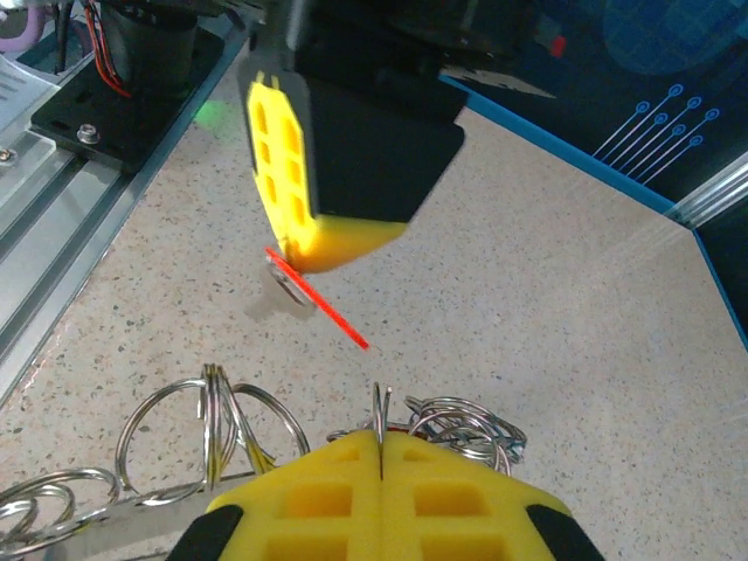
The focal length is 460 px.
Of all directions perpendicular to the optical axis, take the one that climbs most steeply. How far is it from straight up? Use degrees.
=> 46
